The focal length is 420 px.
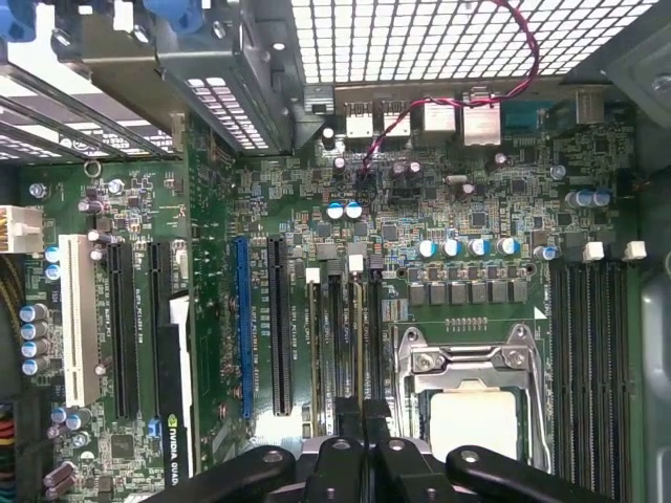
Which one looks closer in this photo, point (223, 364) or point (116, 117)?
point (116, 117)

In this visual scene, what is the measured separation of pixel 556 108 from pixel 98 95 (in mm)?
199

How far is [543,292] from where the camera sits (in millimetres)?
213

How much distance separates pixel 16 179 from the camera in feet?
0.70

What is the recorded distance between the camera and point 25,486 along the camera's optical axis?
198mm

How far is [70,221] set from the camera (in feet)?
0.71

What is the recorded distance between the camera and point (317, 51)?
149 mm

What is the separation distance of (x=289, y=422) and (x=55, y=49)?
18.4cm

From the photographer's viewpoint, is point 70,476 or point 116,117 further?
point 70,476

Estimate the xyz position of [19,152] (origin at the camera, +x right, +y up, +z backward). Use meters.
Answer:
(-0.147, 0.049, -0.192)

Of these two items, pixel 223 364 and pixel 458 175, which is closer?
pixel 223 364

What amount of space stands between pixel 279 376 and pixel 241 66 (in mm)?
149

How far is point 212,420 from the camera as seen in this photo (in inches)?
6.23

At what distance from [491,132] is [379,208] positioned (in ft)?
0.21

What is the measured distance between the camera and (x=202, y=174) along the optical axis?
0.518ft

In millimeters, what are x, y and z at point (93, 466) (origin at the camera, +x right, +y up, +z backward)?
(-127, -111, -217)

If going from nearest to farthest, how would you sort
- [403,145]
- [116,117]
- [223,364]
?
[116,117] < [223,364] < [403,145]

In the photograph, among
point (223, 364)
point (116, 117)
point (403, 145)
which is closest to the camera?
point (116, 117)

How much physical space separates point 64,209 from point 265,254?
109 millimetres

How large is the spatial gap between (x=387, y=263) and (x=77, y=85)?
0.489 ft

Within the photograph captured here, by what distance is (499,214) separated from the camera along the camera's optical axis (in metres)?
0.21

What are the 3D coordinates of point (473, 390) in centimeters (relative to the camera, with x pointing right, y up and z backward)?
(7.0, -6.7, -20.8)

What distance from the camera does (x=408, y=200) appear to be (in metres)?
0.21
